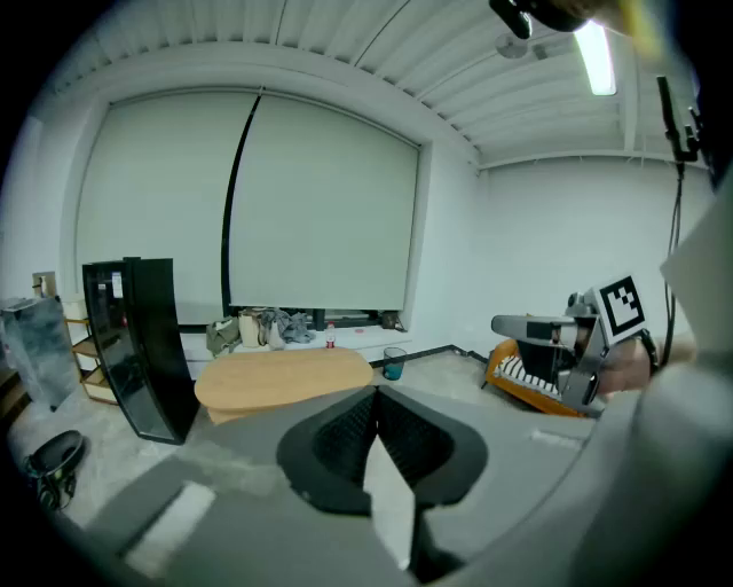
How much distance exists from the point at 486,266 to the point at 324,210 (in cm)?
207.5

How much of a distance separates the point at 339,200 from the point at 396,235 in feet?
2.229

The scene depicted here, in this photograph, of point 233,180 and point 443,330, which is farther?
point 443,330

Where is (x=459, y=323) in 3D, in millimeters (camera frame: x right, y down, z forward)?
(1274, 397, 2257)

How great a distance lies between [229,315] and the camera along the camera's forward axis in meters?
1.248

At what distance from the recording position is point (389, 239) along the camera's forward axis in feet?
5.634

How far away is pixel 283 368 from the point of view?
89.7 centimetres

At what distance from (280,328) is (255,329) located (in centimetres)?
21.1

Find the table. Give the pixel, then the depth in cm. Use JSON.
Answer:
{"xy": [285, 380], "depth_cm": 80.7}

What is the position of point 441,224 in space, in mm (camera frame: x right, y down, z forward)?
(800, -797, 1757)

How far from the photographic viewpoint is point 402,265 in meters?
1.837

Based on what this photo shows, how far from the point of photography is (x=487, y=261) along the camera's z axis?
6.594 ft

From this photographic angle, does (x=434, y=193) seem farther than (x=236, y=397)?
Yes

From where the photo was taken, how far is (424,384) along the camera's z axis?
5.063ft

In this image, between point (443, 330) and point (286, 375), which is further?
point (443, 330)

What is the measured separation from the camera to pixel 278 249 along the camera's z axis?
4.327 ft

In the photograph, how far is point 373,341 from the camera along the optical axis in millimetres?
1655

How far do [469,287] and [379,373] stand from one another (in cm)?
166.3
